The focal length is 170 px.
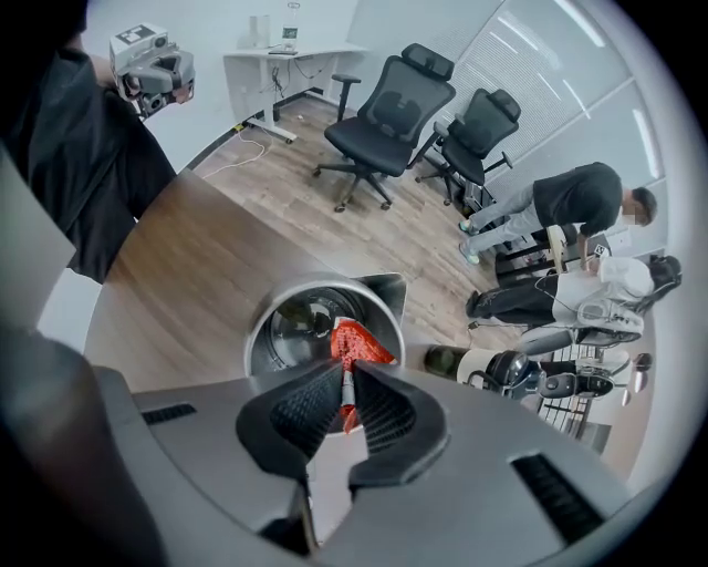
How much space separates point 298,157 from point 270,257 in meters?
1.415

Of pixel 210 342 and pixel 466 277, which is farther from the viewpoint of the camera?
pixel 466 277

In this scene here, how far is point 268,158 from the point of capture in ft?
3.788

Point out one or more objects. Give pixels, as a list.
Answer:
- red tea bag (356,342)

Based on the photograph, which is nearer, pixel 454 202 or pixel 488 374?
pixel 488 374

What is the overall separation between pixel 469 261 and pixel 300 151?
1955 mm

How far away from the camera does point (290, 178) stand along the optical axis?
1171 millimetres

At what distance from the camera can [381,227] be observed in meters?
1.296

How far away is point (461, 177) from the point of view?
161.6 cm

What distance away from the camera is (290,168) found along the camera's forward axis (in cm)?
118.9

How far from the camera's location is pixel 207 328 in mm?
240

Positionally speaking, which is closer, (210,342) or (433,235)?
(210,342)

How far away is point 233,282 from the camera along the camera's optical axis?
0.880 ft

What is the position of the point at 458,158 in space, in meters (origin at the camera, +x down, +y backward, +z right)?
(-1.083, -1.153, 0.965)

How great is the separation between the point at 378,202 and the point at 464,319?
1316 mm

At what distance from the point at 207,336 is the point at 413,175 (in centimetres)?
199.3

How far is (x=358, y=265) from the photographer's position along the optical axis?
1.184 m

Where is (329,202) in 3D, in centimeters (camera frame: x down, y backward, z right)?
(-59.8, -121.8, -16.9)
